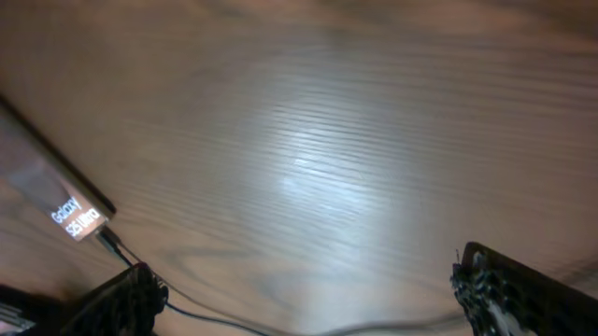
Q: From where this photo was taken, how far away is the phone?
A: roughly 26.7 centimetres
